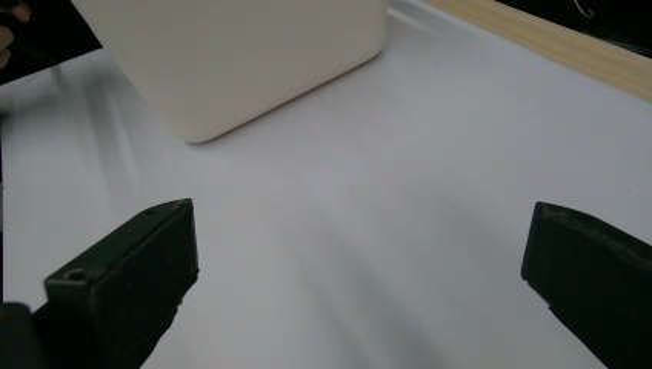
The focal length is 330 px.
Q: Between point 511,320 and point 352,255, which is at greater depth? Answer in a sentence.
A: Point 352,255, it's more distant.
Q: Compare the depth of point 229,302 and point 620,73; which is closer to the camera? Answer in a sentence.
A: Point 229,302 is in front.
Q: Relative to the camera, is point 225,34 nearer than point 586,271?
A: no
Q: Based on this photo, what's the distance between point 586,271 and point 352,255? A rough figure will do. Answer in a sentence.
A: I'd say 17 cm.
